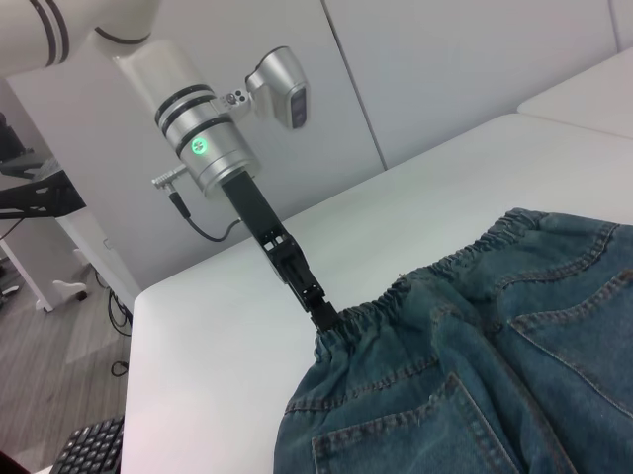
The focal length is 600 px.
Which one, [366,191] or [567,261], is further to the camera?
[366,191]

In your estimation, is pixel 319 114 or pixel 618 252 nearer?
pixel 618 252

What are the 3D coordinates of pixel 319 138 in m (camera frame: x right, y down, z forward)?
(-0.004, -0.141, 0.841)

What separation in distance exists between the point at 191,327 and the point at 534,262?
38.2 centimetres

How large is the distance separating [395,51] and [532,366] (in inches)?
21.39

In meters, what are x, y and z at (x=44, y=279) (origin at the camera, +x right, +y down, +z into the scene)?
(-1.577, 0.234, 3.419)

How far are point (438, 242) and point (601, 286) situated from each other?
19.5cm

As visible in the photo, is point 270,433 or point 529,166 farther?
point 529,166

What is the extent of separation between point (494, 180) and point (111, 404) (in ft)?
6.272

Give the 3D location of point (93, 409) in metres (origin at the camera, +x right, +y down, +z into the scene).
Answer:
(-0.845, 0.630, 2.228)

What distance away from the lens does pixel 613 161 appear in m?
0.622

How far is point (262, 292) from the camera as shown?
0.683m

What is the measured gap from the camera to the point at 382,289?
57.9 cm

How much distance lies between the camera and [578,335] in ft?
1.345

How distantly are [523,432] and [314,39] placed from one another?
58.9 cm

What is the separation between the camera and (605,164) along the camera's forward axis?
623 millimetres

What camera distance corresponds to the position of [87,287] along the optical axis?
3.477 m

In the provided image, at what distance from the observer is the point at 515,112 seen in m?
0.902

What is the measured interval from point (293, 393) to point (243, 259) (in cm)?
32.6

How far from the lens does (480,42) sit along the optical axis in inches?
33.37

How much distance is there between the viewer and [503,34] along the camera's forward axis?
33.54 inches
